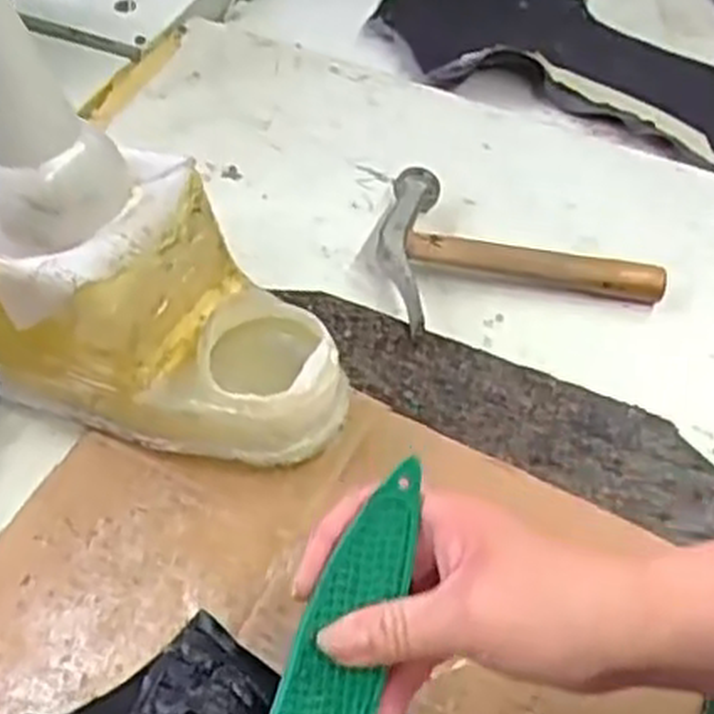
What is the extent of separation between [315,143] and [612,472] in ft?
1.12

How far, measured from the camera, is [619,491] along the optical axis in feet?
1.70

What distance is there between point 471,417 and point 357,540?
7.83 inches

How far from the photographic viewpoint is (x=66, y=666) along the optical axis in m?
0.43

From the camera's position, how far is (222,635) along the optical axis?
0.44 meters

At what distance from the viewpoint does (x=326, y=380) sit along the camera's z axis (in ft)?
1.58

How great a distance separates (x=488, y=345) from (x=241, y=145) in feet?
0.81

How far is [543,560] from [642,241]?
382mm

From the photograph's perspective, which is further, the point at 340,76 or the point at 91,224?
the point at 340,76

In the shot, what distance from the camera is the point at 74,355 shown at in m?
0.48

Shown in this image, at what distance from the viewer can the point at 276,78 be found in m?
0.77

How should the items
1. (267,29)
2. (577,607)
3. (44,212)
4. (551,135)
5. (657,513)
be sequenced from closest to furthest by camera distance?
(577,607) → (44,212) → (657,513) → (551,135) → (267,29)

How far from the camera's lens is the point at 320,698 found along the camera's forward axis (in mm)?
353

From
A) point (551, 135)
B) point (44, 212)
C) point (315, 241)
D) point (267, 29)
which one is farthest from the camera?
point (267, 29)

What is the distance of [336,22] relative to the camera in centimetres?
85.1

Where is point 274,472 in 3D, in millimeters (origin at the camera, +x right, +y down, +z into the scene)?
(-44, 61, 498)

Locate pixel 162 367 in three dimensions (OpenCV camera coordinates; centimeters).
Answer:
(-10.2, 0.5, 48.9)

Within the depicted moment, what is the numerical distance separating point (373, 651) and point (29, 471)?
0.26 meters

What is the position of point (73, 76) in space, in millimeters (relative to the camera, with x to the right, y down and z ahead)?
(-247, -244, 799)

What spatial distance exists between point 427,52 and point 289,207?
0.25 meters

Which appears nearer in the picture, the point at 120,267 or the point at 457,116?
the point at 120,267

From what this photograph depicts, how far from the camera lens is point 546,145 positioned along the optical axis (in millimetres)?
731

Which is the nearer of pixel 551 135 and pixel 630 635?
pixel 630 635
